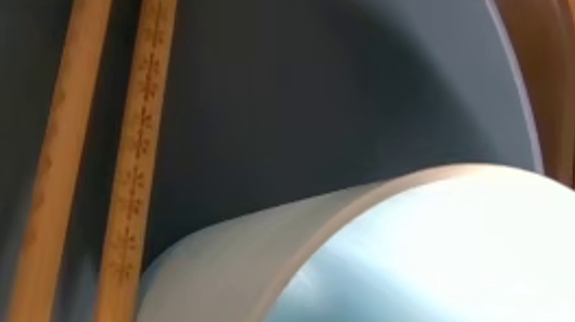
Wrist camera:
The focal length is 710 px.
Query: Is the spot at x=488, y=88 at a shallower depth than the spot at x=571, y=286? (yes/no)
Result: No
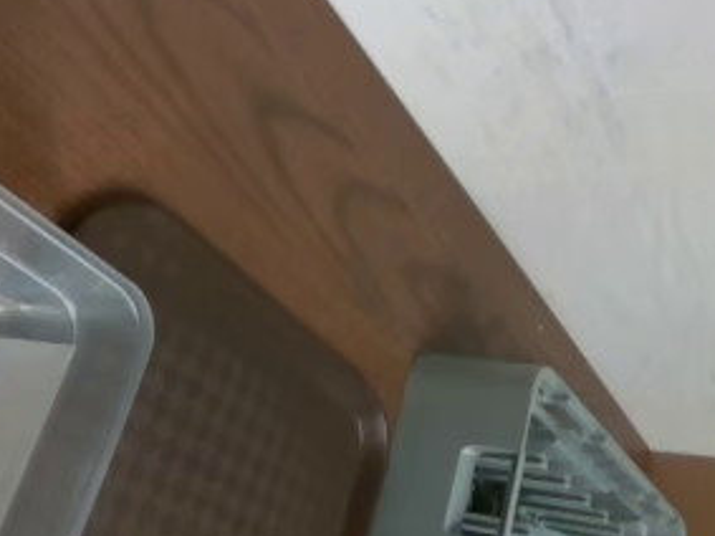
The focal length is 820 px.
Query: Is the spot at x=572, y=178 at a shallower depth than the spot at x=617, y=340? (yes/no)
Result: Yes
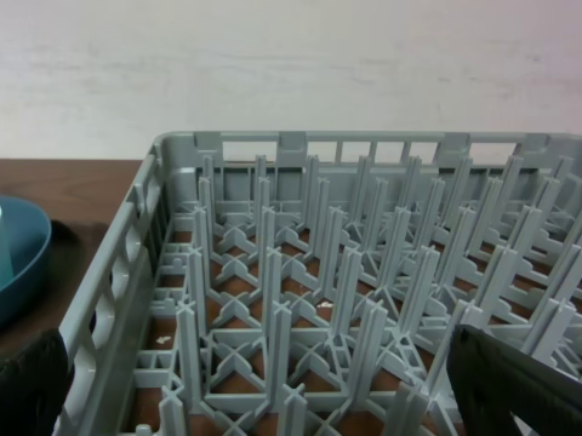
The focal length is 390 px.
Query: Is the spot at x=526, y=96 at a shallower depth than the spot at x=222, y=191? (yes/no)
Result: No
